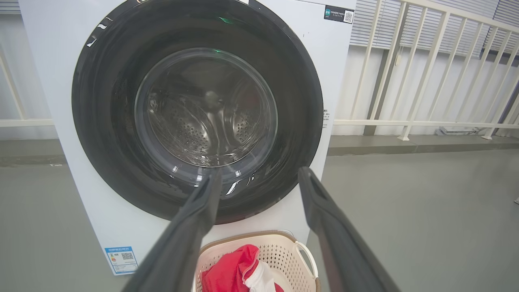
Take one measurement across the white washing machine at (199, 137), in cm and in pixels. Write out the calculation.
Real size ≈ 57.8 cm
Opposite edges: (59, 137), (329, 137)
Size in the image = 329 - 59 = 270 px
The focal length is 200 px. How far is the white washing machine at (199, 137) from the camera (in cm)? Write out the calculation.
Distance = focal length × real size / size in the image = 200 × 57.8 / 270 = 42.8 cm
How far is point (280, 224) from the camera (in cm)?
57.6
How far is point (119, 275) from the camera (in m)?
0.547
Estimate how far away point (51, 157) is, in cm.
97.4
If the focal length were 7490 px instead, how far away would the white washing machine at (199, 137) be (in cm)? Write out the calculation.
Distance = focal length × real size / size in the image = 7490 × 57.8 / 270 = 1603.4 cm
